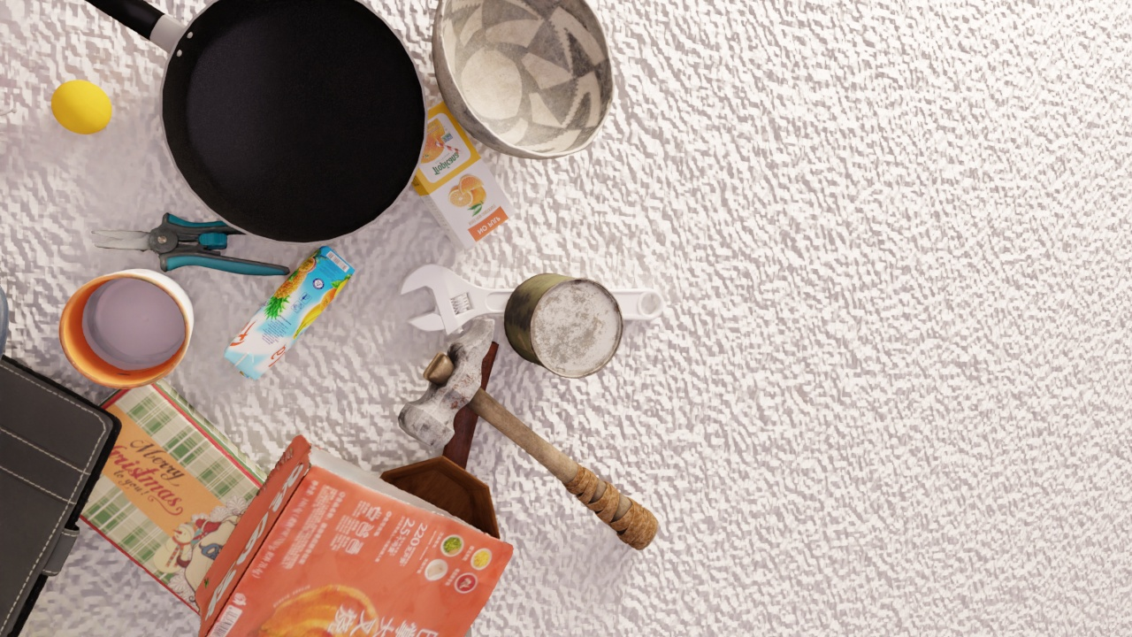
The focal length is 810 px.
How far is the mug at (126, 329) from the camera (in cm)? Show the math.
Endpoints: (59, 326), (193, 326)
Physical size ≈ 10.2 cm
Apparent size = 193 - 59 = 134 px
Depth = focal length · physical size / apparent size = 810 · 10.2 / 134 = 61.7 cm
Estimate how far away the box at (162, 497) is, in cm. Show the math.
Endpoints: (103, 403), (241, 514)
Physical size ≈ 14.6 cm
Apparent size = √((241 - 103)² + (514 - 403)²) = 177 px
Depth = focal length · physical size / apparent size = 810 · 14.6 / 177 = 66.8 cm
